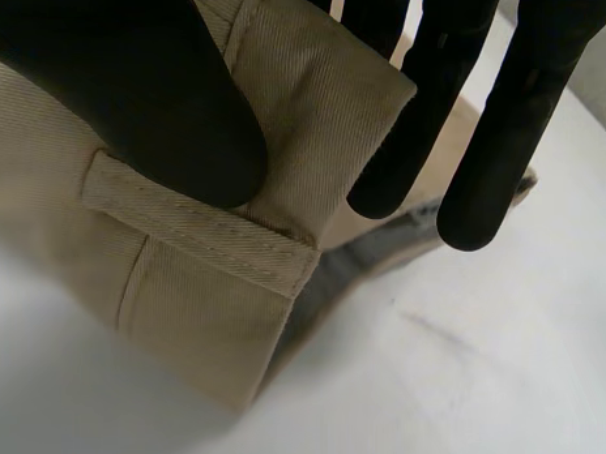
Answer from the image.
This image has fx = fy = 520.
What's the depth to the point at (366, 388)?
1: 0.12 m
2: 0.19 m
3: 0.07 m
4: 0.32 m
2: 0.19 m
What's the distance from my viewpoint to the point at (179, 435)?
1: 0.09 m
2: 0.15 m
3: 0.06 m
2: 0.15 m
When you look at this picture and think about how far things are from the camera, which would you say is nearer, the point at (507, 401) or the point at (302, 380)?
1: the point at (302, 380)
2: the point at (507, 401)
1: the point at (302, 380)
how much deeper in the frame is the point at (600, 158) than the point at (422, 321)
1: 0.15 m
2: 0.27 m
2: 0.27 m
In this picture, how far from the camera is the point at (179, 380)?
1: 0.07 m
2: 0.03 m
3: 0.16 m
3: 0.16 m
